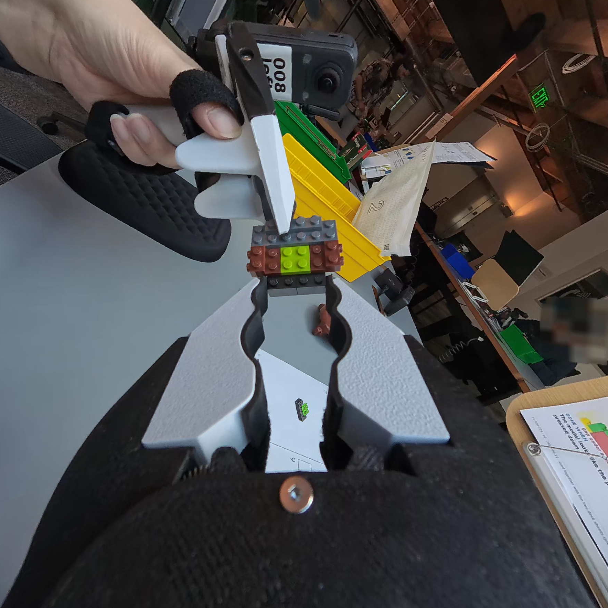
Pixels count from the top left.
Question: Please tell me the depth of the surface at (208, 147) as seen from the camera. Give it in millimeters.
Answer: 155mm

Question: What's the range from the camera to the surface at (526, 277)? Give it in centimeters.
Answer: 175cm

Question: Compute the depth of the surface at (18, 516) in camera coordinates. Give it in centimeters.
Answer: 14cm

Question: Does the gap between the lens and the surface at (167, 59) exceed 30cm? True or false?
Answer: False

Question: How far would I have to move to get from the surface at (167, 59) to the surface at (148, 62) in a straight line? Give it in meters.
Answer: 0.01m

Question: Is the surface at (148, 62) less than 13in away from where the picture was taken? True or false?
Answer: True

